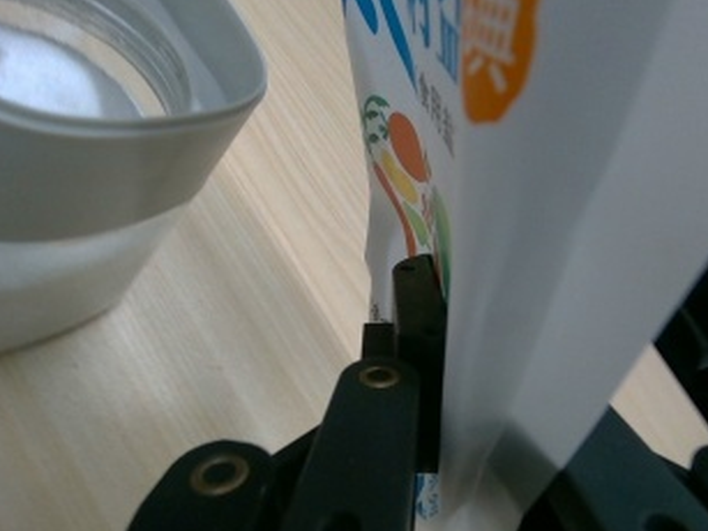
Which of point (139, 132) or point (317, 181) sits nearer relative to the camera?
point (139, 132)

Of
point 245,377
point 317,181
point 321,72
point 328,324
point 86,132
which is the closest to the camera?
point 86,132

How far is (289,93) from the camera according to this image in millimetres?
313

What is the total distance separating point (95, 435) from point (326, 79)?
10.60 inches

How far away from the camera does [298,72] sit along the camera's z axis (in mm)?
331

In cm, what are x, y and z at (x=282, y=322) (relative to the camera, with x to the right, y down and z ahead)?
(-3.1, 2.5, 22.2)

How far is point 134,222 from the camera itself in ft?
0.396

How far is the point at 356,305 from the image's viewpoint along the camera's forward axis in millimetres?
254

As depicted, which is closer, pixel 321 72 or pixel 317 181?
pixel 317 181

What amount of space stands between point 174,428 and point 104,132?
0.376 feet

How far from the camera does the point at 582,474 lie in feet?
0.186

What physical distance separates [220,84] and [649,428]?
0.422m

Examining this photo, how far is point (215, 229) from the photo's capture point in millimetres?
225

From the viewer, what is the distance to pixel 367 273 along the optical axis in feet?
0.892

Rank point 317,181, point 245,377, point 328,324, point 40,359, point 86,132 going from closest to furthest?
point 86,132, point 40,359, point 245,377, point 328,324, point 317,181

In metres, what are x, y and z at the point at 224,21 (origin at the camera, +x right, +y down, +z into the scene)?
(-0.031, -0.059, 0.124)

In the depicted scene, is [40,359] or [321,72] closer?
[40,359]

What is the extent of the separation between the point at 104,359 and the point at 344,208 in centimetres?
15.3

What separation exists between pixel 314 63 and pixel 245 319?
0.214 meters

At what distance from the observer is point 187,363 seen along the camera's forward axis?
186 millimetres

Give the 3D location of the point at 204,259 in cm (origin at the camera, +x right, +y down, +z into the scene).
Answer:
(-6.2, -0.2, 21.3)

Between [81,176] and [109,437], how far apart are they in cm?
9.8

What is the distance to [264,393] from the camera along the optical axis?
0.199m
